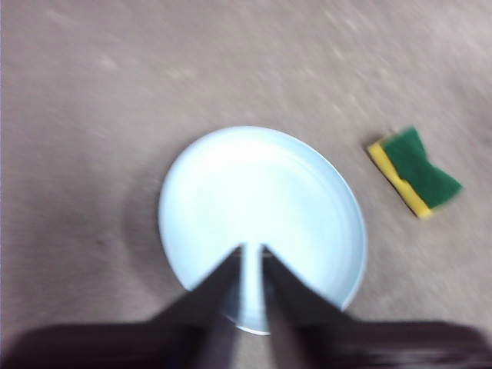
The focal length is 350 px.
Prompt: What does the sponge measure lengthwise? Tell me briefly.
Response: The estimate for the length of the sponge is 0.100 m.

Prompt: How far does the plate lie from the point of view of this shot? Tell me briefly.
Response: The plate has a depth from the camera of 0.358 m.

